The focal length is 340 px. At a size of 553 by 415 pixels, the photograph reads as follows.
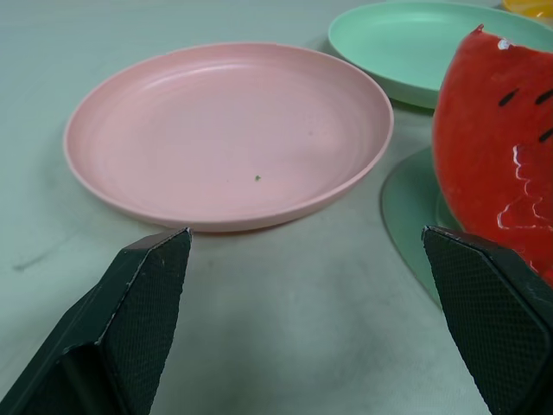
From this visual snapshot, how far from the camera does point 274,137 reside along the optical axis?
227 mm

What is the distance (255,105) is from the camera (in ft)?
0.829

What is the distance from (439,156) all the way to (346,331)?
0.090 m

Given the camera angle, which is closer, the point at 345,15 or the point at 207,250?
the point at 207,250

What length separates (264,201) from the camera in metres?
0.185

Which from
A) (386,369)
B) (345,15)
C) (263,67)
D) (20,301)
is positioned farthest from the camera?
(345,15)

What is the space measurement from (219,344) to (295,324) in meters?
0.032

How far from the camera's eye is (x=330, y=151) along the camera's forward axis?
0.214m

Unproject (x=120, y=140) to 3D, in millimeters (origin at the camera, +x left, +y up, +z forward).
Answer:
(102, 45, 222)

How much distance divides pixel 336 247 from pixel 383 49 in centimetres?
23.4

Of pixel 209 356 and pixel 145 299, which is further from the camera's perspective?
pixel 209 356

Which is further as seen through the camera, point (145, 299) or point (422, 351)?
point (422, 351)

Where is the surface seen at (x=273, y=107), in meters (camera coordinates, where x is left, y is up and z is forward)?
(0.002, 0.075, 0.250)

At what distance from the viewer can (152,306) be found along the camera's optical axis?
0.076m

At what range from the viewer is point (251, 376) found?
0.128 m

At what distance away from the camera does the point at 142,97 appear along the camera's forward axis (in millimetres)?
256

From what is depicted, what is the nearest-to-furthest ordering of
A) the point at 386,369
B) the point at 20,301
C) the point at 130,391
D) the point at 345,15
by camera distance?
the point at 130,391 < the point at 386,369 < the point at 20,301 < the point at 345,15

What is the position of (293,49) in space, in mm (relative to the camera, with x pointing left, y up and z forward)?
(-13, 126, 269)

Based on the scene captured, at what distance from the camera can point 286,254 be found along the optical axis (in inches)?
6.55

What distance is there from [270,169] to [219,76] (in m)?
0.120

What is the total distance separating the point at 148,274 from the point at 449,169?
13.4 centimetres

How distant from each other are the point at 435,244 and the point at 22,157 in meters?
0.248

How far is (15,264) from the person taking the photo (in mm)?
163
